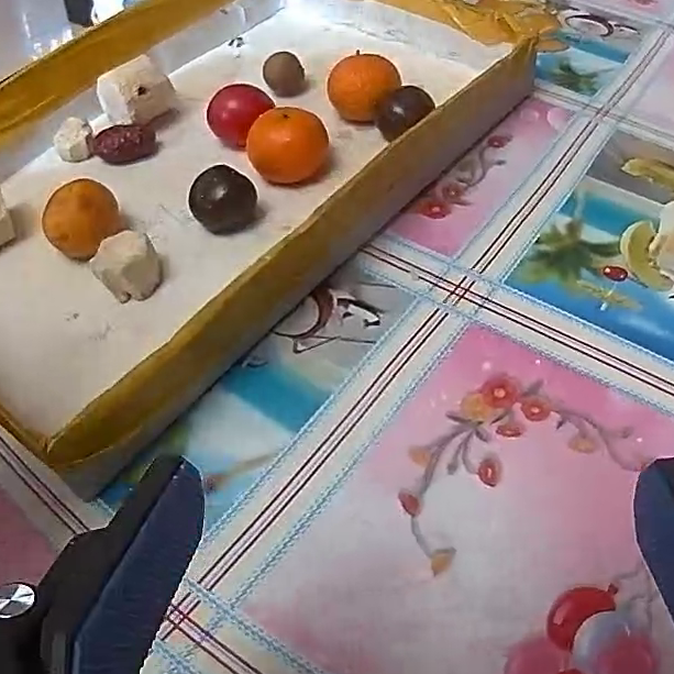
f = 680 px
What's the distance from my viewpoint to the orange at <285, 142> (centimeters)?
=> 27.3 centimeters
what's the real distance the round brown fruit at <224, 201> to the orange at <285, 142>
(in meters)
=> 0.038 meters
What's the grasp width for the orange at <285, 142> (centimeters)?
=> 3.5 centimeters
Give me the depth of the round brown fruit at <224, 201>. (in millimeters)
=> 255 millimeters
